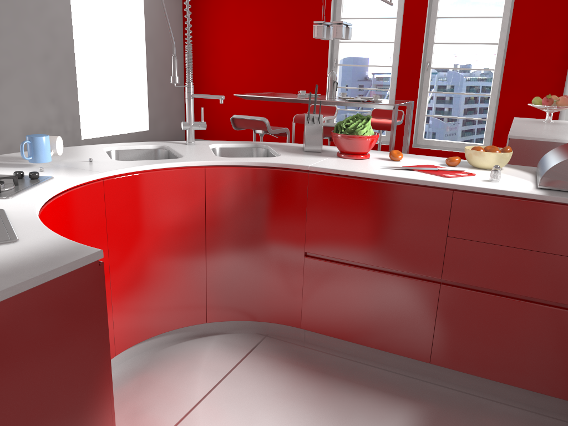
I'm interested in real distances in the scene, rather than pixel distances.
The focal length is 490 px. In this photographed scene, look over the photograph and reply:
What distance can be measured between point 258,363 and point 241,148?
1.12 metres

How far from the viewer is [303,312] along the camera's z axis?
2.31 m

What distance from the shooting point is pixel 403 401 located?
1.99 metres

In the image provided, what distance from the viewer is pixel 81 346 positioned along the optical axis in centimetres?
108

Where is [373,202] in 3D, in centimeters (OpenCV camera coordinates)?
(37, -4, 203)

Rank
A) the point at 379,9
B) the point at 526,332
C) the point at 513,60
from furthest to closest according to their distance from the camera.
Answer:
the point at 379,9
the point at 513,60
the point at 526,332

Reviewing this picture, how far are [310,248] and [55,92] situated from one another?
494 cm

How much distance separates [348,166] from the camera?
7.00 feet

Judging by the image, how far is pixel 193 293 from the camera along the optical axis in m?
2.29

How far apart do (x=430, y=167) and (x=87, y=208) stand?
1.41m

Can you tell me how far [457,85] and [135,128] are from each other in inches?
186

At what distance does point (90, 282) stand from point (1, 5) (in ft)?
17.5

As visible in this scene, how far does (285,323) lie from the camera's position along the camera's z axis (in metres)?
2.36

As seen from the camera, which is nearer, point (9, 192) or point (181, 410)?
point (9, 192)

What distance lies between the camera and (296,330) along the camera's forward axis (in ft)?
7.91

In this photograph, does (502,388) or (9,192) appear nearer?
(9,192)

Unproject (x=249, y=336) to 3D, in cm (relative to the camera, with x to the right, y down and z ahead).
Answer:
(-17, 61, 243)

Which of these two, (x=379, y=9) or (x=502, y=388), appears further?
(x=379, y=9)

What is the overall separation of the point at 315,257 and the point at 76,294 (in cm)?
132

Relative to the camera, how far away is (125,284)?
204 cm

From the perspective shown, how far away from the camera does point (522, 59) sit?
5927 millimetres

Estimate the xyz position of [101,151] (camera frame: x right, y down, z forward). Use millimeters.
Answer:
(-840, -283, 2269)

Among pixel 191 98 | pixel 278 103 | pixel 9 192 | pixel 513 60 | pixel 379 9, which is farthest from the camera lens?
pixel 278 103
